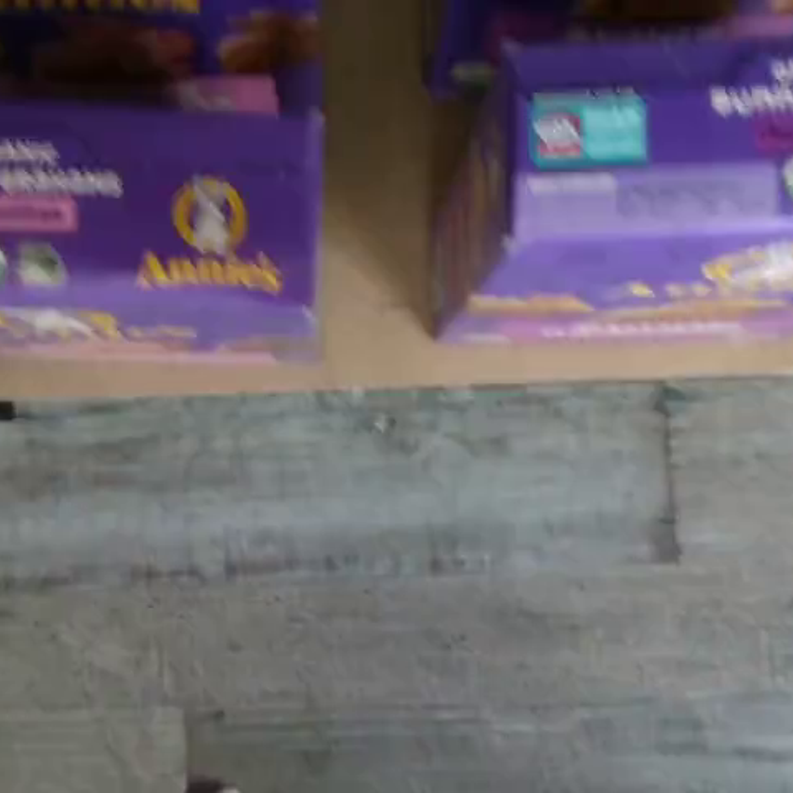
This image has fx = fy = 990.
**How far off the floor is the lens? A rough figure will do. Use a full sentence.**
The lens's height over the floor is 49 cm.

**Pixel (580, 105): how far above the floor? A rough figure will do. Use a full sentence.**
Pixel (580, 105) is 27 cm above the floor.

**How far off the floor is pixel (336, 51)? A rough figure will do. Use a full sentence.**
Measured up from the floor, pixel (336, 51) is at 7 cm.

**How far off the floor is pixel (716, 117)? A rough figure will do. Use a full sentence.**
Measured up from the floor, pixel (716, 117) is at 27 cm.

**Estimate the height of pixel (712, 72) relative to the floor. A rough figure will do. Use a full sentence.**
Relative to the floor, the height of pixel (712, 72) is 27 cm.

